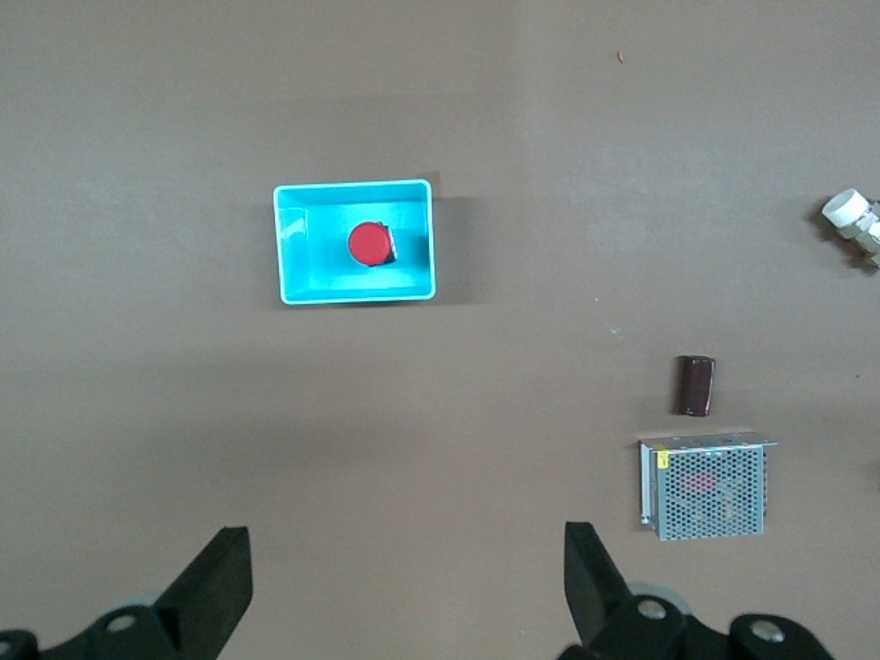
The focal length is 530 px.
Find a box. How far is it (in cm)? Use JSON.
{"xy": [310, 263], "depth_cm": 55.7}
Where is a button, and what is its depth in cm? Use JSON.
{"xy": [369, 244], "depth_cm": 48.1}
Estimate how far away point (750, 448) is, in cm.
54.1
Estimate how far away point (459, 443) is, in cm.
58.2
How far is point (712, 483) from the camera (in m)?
0.547
